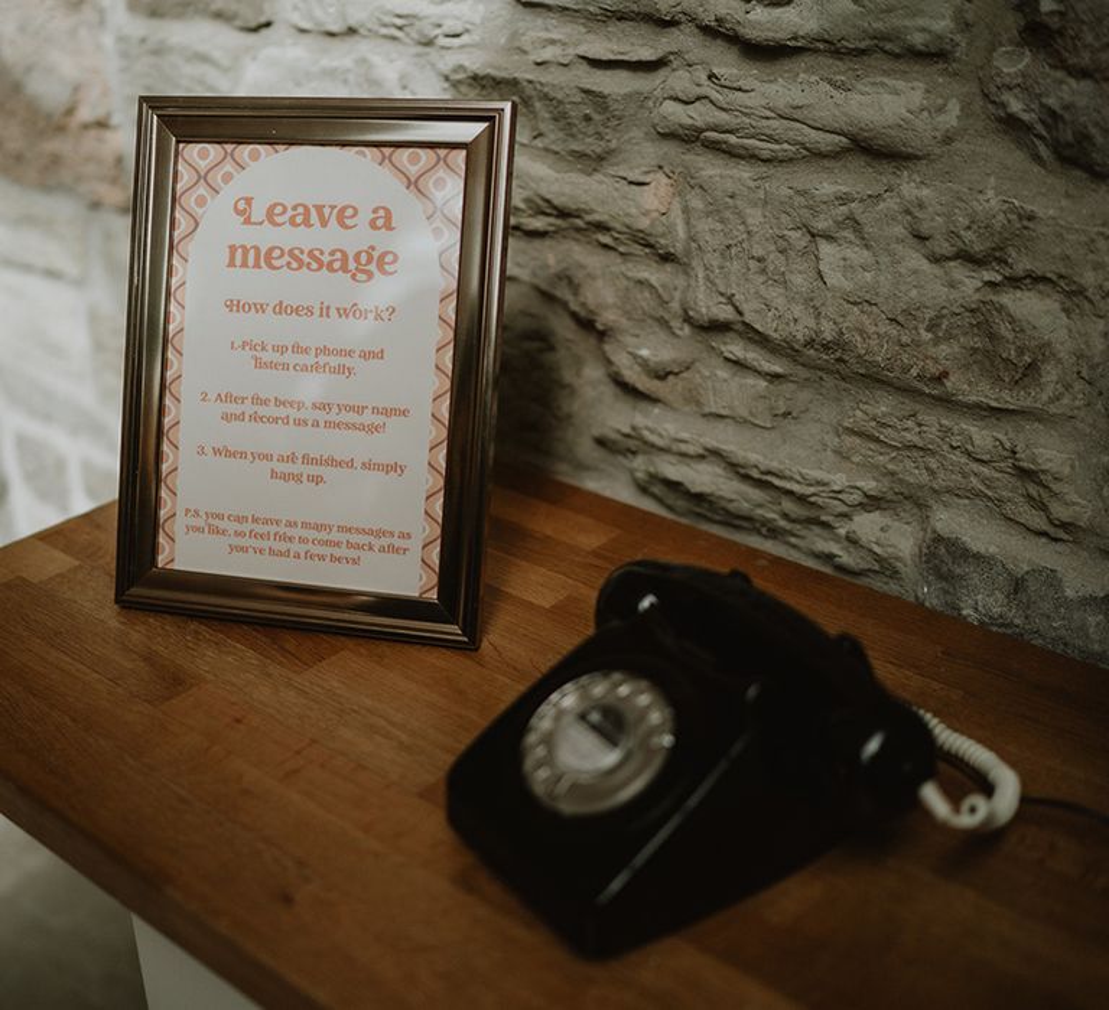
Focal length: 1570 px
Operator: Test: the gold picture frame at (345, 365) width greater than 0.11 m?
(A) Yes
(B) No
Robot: A
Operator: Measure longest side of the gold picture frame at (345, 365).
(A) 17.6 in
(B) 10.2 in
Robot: B
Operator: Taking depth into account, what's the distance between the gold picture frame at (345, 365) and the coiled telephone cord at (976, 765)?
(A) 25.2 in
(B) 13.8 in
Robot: B
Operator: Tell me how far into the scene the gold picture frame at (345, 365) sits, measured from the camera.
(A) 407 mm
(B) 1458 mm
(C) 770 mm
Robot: C
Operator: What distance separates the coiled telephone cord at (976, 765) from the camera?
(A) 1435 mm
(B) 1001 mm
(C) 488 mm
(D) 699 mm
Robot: D
